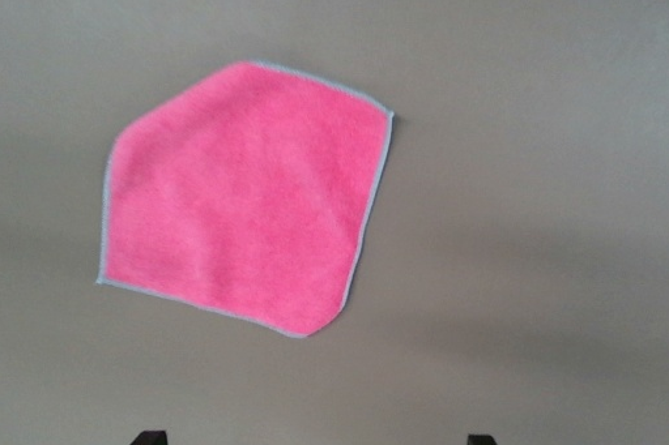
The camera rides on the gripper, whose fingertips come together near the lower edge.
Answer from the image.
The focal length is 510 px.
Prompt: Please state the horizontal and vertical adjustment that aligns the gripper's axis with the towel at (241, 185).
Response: The gripper should go 9.0 centimetres to the left and 9.2 centimetres up.

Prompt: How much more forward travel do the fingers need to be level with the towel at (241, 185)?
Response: Looks like 30.5 centimetres.

